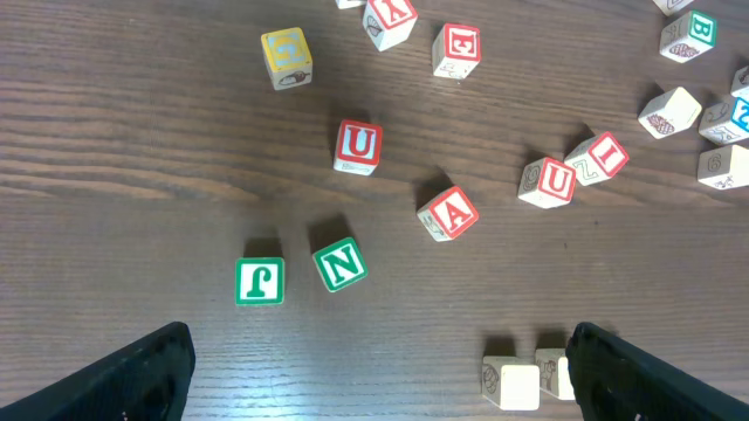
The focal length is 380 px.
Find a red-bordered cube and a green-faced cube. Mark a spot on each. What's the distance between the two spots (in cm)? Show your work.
Red-bordered cube: at (457, 47), depth ≈ 30.1 cm
Green-faced cube: at (259, 270), depth ≈ 24.9 cm
Offset across the image ≈ 22.0 cm
Depth offset = 30.1 - 24.9 = 5.2 cm
Total distance = sqrt(offset across the image^2 + depth offset^2) = sqrt(22.0^2 + 5.2^2) = 22.6 cm
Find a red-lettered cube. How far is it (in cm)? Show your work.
Pixel: (448, 214)
Opposite edges: (429, 230), (468, 200)
Apparent size = sqrt((468 - 429)^2 + (230 - 200)^2) = 49 px
True size ≈ 3.7 cm
Depth = focal length * true size / apparent size = 380 * 3.7 / 49 = 28.7 cm
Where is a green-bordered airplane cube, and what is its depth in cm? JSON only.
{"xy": [691, 34], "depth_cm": 35.0}
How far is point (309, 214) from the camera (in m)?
0.291
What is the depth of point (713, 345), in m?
0.343
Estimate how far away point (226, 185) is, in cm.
28.2
